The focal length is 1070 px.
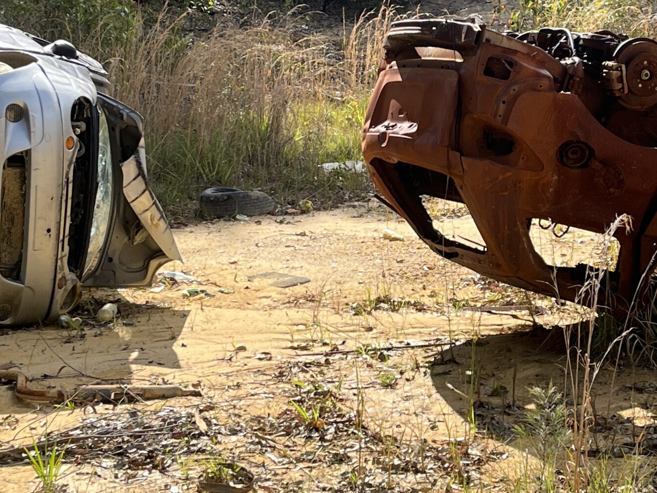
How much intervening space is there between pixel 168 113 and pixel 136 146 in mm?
3749

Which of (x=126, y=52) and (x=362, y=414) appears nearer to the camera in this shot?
(x=362, y=414)

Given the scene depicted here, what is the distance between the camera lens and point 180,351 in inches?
200

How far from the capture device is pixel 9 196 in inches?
195

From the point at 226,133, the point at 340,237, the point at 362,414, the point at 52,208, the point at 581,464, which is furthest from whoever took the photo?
the point at 226,133

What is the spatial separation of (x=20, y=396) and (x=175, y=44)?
22.8 ft

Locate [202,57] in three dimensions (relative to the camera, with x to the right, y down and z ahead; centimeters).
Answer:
(-115, -174, 996)

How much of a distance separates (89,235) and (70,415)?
1.24 meters

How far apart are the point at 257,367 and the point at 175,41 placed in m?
6.92

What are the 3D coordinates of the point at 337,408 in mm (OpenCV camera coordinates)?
(38, 624, 4206)

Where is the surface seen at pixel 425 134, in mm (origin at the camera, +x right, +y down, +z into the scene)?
(392, -451, 4284)

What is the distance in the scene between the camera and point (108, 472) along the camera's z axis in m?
3.70

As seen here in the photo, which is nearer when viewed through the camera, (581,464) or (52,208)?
(581,464)

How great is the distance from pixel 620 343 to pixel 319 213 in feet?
14.5

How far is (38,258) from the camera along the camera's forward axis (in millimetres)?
5065

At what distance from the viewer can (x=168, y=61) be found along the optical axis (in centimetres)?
980

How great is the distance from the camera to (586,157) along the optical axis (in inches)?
170

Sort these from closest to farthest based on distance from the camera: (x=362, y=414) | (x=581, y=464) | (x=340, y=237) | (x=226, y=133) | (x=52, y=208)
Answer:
(x=581, y=464) → (x=362, y=414) → (x=52, y=208) → (x=340, y=237) → (x=226, y=133)

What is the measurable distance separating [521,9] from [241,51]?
18.7 ft

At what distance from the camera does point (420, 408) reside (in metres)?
4.25

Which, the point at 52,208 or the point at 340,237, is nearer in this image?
the point at 52,208

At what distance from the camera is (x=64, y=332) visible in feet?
17.5

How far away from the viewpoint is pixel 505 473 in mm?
3628
